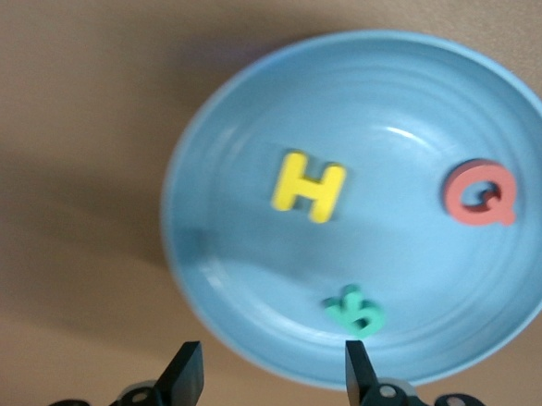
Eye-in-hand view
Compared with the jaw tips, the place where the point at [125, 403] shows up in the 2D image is lower.
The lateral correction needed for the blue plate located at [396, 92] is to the right.
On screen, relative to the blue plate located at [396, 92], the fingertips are lower.
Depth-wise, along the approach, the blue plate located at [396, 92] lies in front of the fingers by 0.010 m.
